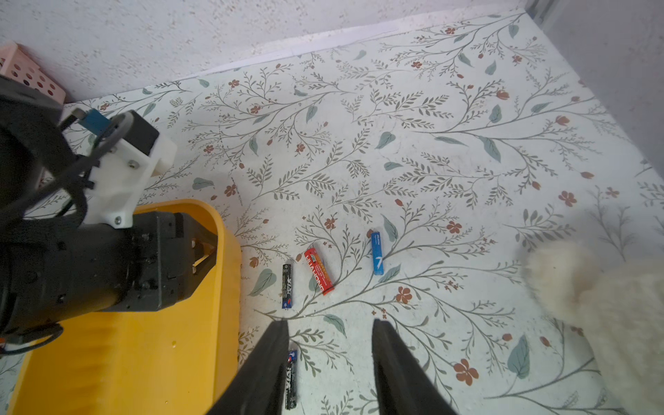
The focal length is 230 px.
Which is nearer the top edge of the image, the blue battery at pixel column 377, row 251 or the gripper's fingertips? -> the blue battery at pixel column 377, row 251
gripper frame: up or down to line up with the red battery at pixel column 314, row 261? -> down
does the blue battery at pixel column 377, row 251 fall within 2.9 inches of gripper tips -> nope
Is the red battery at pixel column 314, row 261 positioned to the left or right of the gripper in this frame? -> left
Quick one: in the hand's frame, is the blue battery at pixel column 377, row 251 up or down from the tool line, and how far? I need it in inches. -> down by 2.6 inches
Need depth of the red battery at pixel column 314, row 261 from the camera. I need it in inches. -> 9.8 inches
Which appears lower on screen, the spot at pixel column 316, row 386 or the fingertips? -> the spot at pixel column 316, row 386
